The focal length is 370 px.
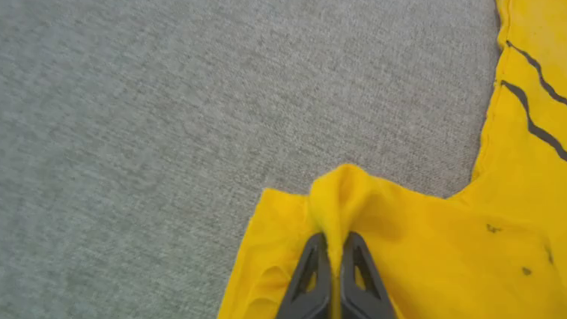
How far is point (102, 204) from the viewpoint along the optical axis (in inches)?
4.53

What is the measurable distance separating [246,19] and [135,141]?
65mm

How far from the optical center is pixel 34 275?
0.345 ft

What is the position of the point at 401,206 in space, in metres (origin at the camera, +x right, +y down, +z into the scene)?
(0.037, 0.015, 0.112)

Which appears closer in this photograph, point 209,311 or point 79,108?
point 209,311

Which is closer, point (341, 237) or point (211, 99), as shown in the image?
point (341, 237)

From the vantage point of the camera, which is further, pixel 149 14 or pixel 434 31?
pixel 434 31

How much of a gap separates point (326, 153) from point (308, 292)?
6.4 centimetres

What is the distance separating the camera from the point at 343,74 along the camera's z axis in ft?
0.492

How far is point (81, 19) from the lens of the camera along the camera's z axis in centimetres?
14.2

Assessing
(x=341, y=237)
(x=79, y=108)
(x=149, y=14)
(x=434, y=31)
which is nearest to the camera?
(x=341, y=237)

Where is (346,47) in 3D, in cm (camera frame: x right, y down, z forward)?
(2.6, -4.6, 15.8)

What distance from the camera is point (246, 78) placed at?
0.141 m

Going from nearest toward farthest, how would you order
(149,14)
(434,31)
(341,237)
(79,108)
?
1. (341,237)
2. (79,108)
3. (149,14)
4. (434,31)

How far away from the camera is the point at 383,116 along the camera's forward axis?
0.471ft

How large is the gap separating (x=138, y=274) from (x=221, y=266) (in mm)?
22

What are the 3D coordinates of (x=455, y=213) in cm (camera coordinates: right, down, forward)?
(5.7, 1.7, 11.5)

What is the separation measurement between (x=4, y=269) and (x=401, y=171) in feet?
0.405

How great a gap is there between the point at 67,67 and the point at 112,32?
1.9 cm

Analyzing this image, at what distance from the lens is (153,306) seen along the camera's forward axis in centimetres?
10.5

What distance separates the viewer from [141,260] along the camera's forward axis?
0.359 ft

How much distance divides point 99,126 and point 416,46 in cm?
13.0

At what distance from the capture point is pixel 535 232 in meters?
0.118
